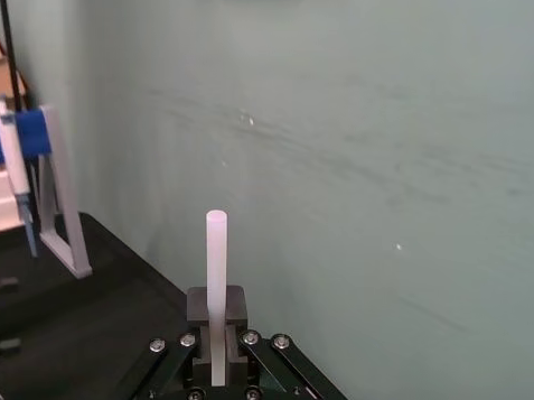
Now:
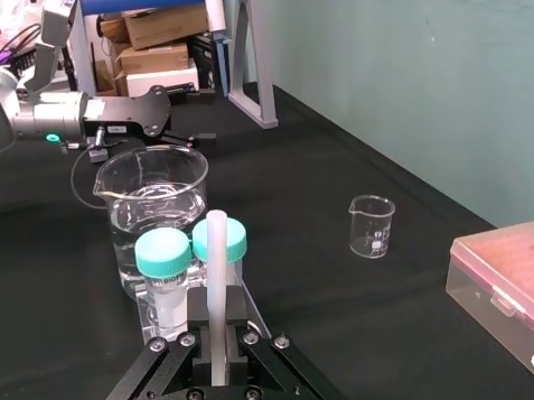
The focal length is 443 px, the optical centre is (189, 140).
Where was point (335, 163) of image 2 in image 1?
[148, 316]
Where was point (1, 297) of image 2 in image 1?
out of view
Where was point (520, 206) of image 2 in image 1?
[304, 307]
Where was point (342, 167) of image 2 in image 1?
[154, 321]
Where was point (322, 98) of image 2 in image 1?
[138, 203]
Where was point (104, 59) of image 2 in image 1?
out of view
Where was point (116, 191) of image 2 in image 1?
out of view
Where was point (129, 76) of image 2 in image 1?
out of view
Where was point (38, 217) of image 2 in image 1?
out of view
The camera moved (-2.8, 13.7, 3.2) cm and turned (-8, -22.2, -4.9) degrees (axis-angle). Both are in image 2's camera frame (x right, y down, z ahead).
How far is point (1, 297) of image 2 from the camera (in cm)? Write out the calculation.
Same point in image 1: out of view, so can't triangulate
Estimated depth: about 41.6 cm
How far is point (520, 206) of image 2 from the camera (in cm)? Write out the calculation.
Same point in image 1: (304, 307)
Lens distortion: small
With the camera's turn undone = (304, 307) rotated by (8, 22.2, 4.9) degrees = (492, 282)
Parallax in y = 282 - 206 = 76 px
Pixels from centre = 282 - 140 = 142 px
Depth = (focal length * move down - pixels from centre * move ahead) / parallax = (443 * 13.7 - 142 * 3.2) / 76 = (6069.1 - 454.4) / 76 = 5614.7 / 76 = 73.9 cm
